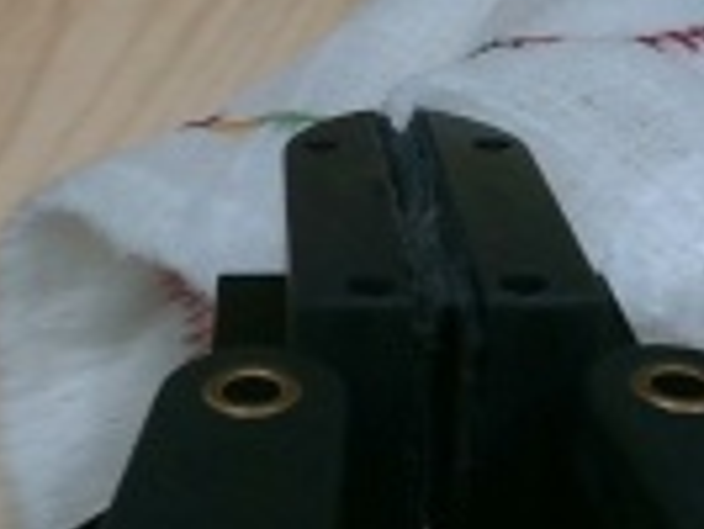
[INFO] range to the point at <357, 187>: 0.107 m
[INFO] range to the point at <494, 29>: 0.176 m
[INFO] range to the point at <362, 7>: 0.184 m
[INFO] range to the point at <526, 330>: 0.086 m
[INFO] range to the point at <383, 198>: 0.104 m
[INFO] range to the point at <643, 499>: 0.070 m
